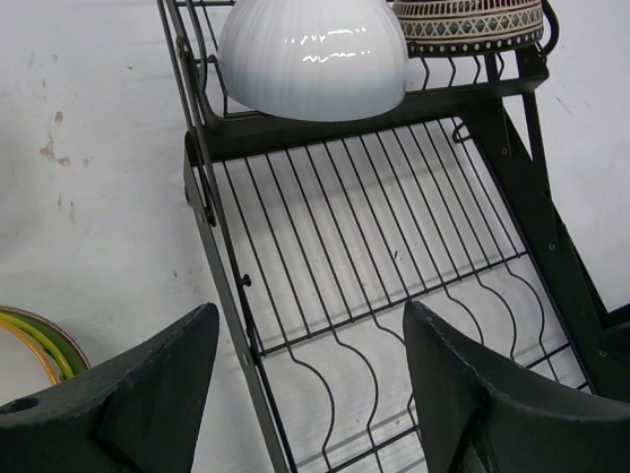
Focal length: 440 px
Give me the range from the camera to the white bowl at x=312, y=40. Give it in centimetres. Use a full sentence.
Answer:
The range from the camera to the white bowl at x=312, y=40 is 23.2 cm.
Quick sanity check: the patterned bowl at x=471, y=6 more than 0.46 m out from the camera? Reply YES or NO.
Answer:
NO.
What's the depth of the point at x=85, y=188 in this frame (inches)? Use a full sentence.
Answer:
The estimated depth of the point at x=85, y=188 from the camera is 13.0 in.
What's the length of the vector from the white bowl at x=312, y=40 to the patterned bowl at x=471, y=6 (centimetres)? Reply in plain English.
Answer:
Straight-line distance, the white bowl at x=312, y=40 to the patterned bowl at x=471, y=6: 12.4 cm.
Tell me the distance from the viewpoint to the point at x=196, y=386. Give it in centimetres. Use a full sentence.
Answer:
Seen from the camera, the point at x=196, y=386 lies at a depth of 12.3 cm.
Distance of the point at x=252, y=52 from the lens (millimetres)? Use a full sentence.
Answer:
The range from the camera to the point at x=252, y=52 is 238 mm.
